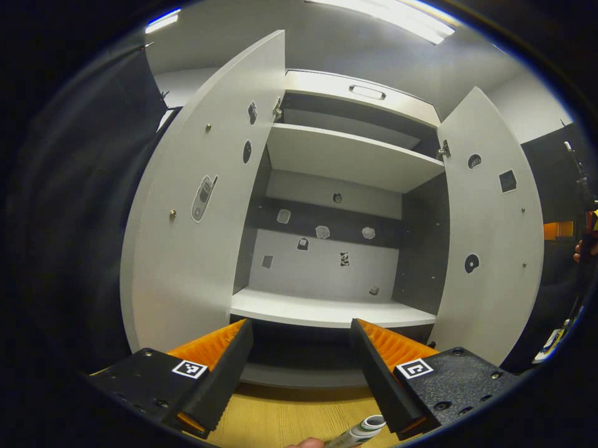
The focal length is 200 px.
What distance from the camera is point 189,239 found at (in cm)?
17.0

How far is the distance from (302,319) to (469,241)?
0.390 m

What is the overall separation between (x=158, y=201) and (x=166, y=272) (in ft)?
0.216

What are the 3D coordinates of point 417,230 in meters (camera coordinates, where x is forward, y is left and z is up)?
(0.542, -0.369, -0.022)

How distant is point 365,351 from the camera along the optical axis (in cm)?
9.6

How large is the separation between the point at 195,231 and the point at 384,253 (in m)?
0.608

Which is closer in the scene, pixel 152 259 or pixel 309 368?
pixel 152 259

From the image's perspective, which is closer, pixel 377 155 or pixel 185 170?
pixel 185 170

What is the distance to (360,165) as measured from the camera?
536mm

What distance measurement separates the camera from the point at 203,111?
0.138 meters

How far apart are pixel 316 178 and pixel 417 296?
53.5 centimetres

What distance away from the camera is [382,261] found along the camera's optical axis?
62.8 cm

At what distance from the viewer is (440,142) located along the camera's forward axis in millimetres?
417

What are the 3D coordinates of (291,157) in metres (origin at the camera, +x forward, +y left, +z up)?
(0.562, 0.024, 0.226)

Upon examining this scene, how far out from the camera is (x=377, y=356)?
82 mm

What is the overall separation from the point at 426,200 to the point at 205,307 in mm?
621

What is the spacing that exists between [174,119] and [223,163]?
0.103 m

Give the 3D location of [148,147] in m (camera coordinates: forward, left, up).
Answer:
(0.698, 0.738, 0.429)

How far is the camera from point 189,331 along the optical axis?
0.164 m

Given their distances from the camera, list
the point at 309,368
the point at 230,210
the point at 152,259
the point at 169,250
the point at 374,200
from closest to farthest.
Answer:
the point at 152,259 → the point at 169,250 → the point at 230,210 → the point at 309,368 → the point at 374,200

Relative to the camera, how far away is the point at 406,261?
1.882 feet

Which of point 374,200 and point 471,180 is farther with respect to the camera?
point 374,200

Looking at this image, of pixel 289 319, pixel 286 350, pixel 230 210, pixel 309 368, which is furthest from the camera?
pixel 286 350
